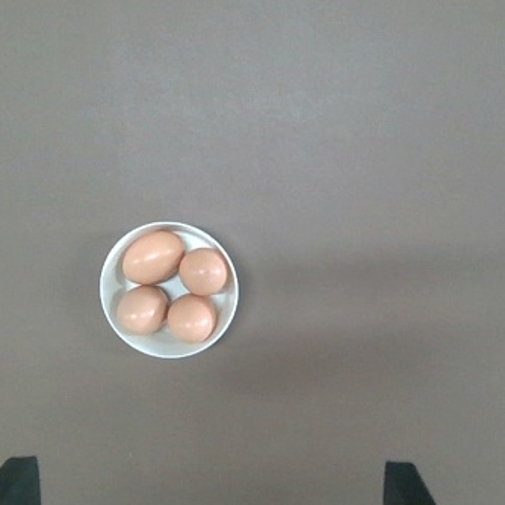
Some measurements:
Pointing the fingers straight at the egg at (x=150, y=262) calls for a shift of 8 centimeters to the left and 2 centimeters up.
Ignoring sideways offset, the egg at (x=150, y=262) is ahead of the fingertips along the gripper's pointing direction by 35 centimeters.
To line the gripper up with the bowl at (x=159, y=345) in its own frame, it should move 7 centimeters to the left and 6 centimeters down.
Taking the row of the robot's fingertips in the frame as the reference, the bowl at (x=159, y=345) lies above it.
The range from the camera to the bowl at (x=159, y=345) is 51 centimeters.
